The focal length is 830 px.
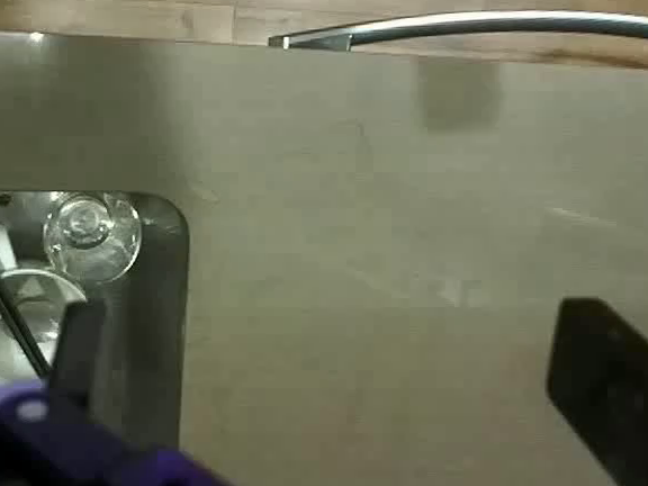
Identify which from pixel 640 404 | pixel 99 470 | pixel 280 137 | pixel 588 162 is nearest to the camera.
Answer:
pixel 99 470

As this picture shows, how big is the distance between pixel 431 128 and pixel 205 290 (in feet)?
0.616

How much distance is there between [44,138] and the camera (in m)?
0.475

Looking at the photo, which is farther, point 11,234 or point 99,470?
point 11,234

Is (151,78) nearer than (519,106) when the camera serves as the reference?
Yes

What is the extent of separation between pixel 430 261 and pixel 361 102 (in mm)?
123

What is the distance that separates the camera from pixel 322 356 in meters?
0.577

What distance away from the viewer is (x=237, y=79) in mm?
519

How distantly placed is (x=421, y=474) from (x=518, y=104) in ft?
0.902

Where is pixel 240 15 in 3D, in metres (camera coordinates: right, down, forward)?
(-0.162, -0.436, 1.581)

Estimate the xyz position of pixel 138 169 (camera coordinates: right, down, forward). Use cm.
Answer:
(-11.5, -4.6, 50.2)

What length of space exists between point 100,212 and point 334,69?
0.201 meters

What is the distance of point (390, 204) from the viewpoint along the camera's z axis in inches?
22.65

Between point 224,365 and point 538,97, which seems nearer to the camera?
point 224,365

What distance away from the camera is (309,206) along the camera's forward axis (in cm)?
55.2

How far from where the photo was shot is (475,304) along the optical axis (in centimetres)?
61.8

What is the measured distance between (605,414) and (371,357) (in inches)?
17.50

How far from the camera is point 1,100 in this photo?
0.461 metres

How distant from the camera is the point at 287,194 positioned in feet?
1.786

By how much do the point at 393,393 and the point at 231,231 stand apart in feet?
0.570

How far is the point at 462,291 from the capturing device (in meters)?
0.611

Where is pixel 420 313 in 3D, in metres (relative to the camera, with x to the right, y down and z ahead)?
(0.065, 0.050, 0.601)

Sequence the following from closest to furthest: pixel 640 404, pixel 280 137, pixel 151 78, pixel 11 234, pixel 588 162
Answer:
pixel 640 404
pixel 151 78
pixel 280 137
pixel 11 234
pixel 588 162
